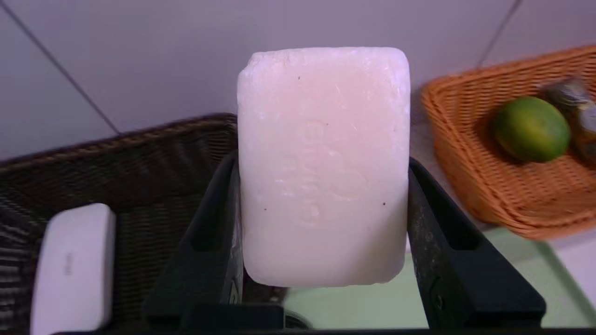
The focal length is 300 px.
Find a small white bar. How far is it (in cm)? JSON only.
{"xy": [324, 168], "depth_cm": 10.9}
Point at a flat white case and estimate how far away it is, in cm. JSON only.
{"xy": [72, 270], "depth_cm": 28.7}
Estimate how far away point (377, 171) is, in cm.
10.9
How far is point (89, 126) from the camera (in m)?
0.277
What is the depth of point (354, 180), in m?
0.110
